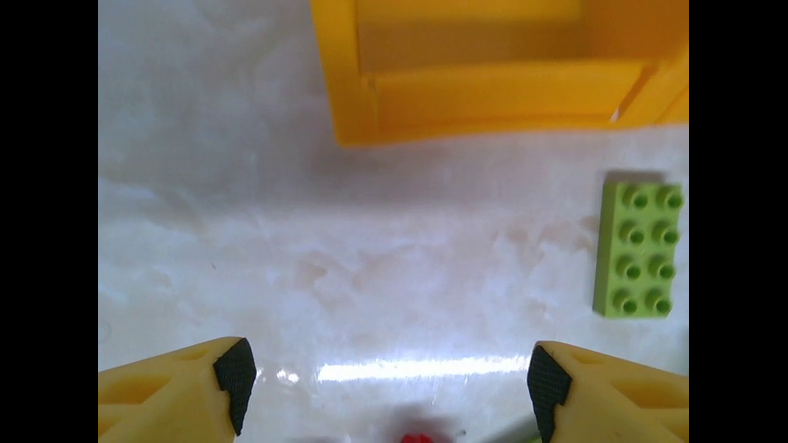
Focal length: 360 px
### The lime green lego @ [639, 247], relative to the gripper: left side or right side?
Right

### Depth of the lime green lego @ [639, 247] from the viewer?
16.5 cm

